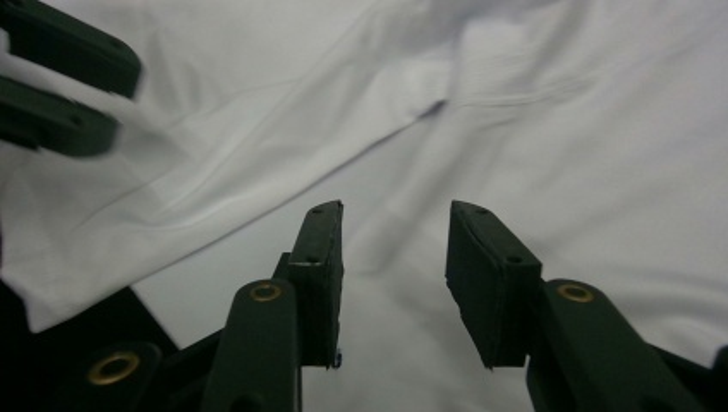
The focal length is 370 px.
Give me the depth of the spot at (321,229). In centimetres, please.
It's 8.4 centimetres away.
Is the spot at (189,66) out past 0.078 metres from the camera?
yes
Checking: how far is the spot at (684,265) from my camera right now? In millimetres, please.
Close to 134 millimetres.
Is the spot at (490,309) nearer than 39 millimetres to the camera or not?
no
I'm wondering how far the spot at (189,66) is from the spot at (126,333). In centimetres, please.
Around 12.8 centimetres.
